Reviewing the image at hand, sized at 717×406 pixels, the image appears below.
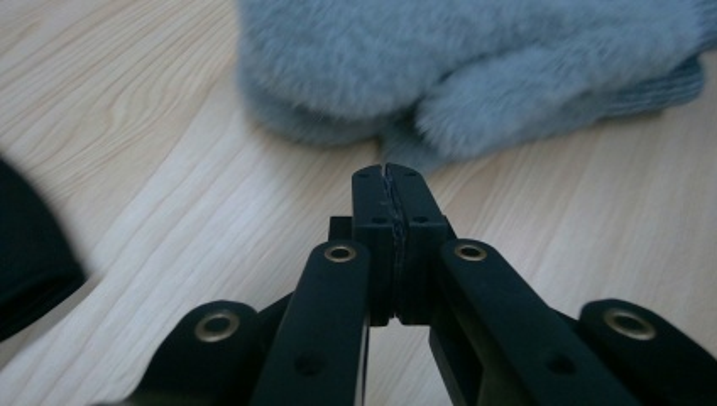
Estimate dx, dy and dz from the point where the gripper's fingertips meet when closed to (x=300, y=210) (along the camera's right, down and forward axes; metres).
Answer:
(-0.035, 0.001, 0.045)

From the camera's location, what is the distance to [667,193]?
0.181 metres

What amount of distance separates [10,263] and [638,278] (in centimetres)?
24.2

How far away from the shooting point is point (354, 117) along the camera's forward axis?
5.65 inches

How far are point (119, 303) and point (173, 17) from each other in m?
0.155

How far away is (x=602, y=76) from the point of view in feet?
0.473

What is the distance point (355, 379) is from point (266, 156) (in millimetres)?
133

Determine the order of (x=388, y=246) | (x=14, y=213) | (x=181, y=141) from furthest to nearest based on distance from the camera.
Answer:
1. (x=181, y=141)
2. (x=14, y=213)
3. (x=388, y=246)

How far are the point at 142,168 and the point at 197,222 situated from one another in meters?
0.037

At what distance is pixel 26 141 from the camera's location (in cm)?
15.9

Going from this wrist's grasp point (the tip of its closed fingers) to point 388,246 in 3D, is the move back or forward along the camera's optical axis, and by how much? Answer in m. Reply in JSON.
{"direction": "back", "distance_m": 0.028}

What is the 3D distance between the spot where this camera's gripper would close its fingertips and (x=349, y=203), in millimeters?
51

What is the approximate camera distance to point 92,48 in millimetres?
185

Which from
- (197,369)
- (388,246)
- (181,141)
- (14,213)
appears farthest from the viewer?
(181,141)

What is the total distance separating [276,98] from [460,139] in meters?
0.077

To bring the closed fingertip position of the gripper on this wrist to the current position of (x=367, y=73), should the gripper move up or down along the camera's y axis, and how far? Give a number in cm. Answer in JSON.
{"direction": "up", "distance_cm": 4.9}

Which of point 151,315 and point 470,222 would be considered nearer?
point 151,315

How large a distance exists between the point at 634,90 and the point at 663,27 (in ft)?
0.132

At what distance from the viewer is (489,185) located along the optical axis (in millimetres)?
172

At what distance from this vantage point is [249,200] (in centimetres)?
15.7

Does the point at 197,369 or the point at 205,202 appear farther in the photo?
the point at 205,202

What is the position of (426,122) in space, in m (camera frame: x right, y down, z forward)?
(0.028, -0.033, 0.150)

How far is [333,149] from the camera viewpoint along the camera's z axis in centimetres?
17.2

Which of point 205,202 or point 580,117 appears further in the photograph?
point 580,117

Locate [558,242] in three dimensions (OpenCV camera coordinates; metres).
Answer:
(0.089, 0.018, 0.163)

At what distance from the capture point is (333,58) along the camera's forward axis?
0.427 feet

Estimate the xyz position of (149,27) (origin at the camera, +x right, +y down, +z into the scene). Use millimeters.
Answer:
(-112, -94, 195)
